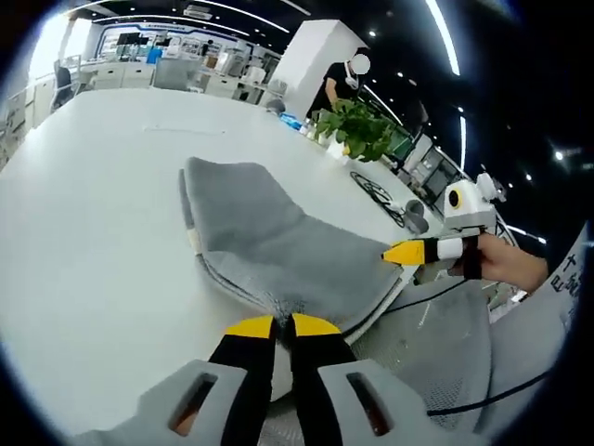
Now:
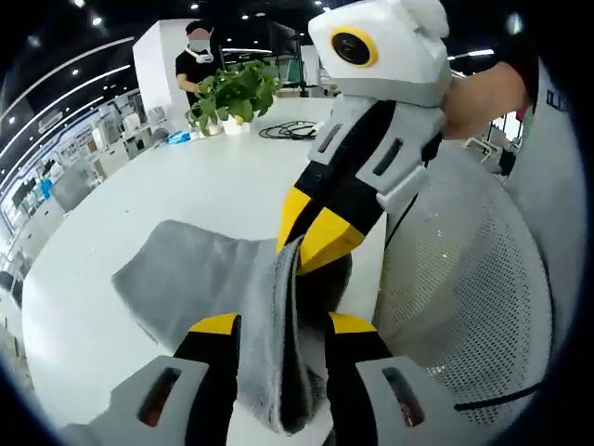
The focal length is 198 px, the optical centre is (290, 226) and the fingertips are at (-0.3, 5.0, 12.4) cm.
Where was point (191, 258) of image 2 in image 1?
[268, 204]
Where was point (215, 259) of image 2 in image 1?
[285, 218]
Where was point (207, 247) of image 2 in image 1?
[283, 207]
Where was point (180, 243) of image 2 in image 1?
[265, 188]
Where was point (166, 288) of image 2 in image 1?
[232, 203]
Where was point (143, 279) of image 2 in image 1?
[216, 182]
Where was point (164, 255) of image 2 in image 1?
[248, 183]
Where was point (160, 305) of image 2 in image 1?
[219, 209]
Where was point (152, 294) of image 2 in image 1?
[218, 197]
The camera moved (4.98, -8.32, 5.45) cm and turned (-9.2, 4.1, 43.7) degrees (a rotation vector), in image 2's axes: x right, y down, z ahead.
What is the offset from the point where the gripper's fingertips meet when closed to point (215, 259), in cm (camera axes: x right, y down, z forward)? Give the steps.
Same point in image 1: (285, 218)
Lens distortion: small
Corrected for the turn = (285, 218) rotated by (9.2, -4.1, -43.7) degrees = (256, 200)
Disparity in y = 200 - 259 = -59 px
Pixels from centre = 200 - 226 = -26 px
Depth = (focal length × move down - pixels from centre × move ahead) / disparity = (198 × (-8.32) - (-26) × 5.45) / (-59) = (-1647.36 - (-141.7)) / (-59) = -1505.66 / (-59) = 25.5 cm
Right of the camera ≈ -10.3 cm
Down from the camera ≈ 4.6 cm
Offset = (right, down, depth) - fingertips = (-10.3, 4.6, 25.5) - (-0.3, 5.0, 12.4) = (-10.0, -0.4, 13.1) cm
Would the fingertips close on that exact spot? no
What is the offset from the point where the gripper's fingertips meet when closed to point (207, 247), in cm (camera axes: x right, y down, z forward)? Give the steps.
Same point in image 1: (283, 207)
Lens distortion: small
Corrected for the turn = (283, 207) rotated by (9.2, -4.1, -43.7) degrees = (246, 193)
Disparity in y = 193 - 247 = -54 px
Pixels from centre = 193 - 226 = -33 px
Depth = (focal length × move down - pixels from centre × move ahead) / disparity = (198 × (-8.32) - (-33) × 5.45) / (-54) = (-1647.36 - (-179.85)) / (-54) = -1467.51 / (-54) = 27.2 cm
Right of the camera ≈ -12.2 cm
Down from the camera ≈ 3.1 cm
Offset = (right, down, depth) - fingertips = (-12.2, 3.1, 27.2) - (-0.3, 5.0, 12.4) = (-11.9, -1.9, 14.8) cm
Would the fingertips close on that exact spot? no
